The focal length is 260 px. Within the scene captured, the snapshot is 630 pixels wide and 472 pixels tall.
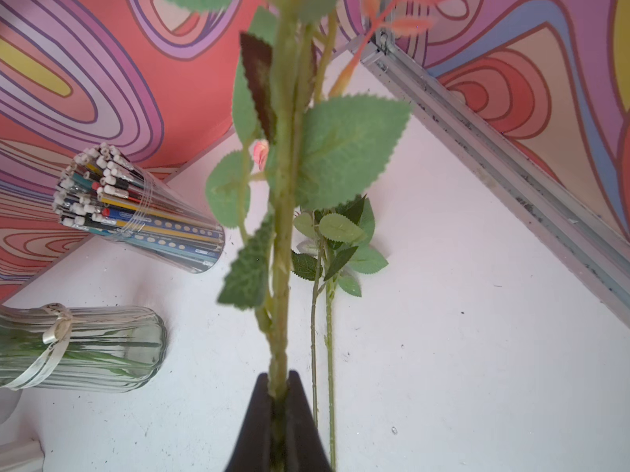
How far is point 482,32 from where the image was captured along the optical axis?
12.70 inches

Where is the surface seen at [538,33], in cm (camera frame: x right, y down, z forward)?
(20.2, -17.4, 27.2)

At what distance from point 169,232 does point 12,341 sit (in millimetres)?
161

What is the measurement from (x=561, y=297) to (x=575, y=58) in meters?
0.195

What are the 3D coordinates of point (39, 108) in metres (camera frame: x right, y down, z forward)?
(-0.393, -0.170, 0.329)

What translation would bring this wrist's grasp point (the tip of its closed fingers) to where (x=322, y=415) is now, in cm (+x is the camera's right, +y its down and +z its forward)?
(1.8, 12.7, 18.9)

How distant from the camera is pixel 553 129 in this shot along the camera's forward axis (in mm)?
310

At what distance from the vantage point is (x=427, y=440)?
25.9cm

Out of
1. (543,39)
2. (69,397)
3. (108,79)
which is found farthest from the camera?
(69,397)

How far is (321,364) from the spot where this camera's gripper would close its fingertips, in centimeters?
22.3

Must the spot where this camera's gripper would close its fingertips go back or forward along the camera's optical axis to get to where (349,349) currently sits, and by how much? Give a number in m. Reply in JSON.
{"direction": "forward", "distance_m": 0.204}

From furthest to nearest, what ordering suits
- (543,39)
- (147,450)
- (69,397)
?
1. (69,397)
2. (147,450)
3. (543,39)

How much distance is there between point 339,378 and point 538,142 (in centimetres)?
33.3

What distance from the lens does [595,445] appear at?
0.779 ft

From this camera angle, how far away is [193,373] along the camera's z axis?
1.092ft

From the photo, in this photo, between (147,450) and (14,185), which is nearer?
(147,450)

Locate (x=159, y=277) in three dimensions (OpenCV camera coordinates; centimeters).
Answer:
(-25.3, 6.3, 40.0)

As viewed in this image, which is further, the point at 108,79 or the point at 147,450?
the point at 108,79

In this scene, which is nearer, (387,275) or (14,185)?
(387,275)

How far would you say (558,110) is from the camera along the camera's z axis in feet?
0.970

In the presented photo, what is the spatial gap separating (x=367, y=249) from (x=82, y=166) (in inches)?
12.08

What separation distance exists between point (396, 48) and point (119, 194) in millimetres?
484

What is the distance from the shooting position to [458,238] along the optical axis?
1.022 feet

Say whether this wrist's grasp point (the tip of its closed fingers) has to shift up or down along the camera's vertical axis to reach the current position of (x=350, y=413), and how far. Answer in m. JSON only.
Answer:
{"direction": "down", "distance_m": 0.120}

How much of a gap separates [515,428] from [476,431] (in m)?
0.029

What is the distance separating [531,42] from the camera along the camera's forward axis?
281 mm

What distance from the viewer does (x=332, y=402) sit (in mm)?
284
